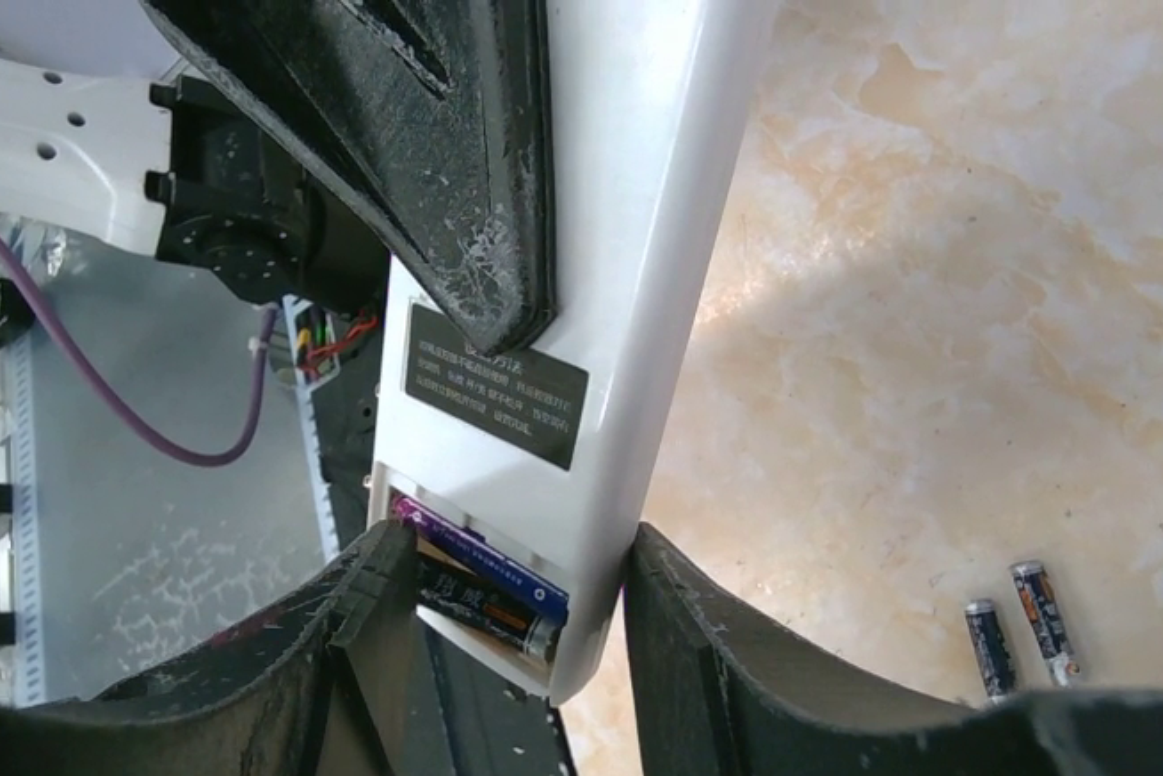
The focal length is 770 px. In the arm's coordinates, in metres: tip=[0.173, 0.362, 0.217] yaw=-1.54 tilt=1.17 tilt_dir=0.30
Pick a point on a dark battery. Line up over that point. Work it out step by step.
Dark battery: pixel (1030, 577)
Where the gripper would land: (515, 538)
Offset right in the image: about 0.086 m
Offset up in the image: about -0.003 m
Image right, in the arm's axes = (cos(yaw), sin(yaw)) = (cos(-1.54), sin(-1.54)) = (0.031, -1.000)
Image up, in the arm's axes = (-sin(yaw), cos(yaw)) = (1.000, 0.031)
Move = offset right * image right + offset up * image up = 0.086 * (0.031, -1.000) + (-0.003) * (1.000, 0.031) = (0.000, -0.086) m
Target = tip + move = (0.173, 0.362) + (0.000, -0.086) = (0.173, 0.276) m
Length of the move = sqrt(0.000^2 + (-0.086)^2) = 0.086 m
Lined up before the move (within 0.02 m)? 0.086 >= 0.02, so no
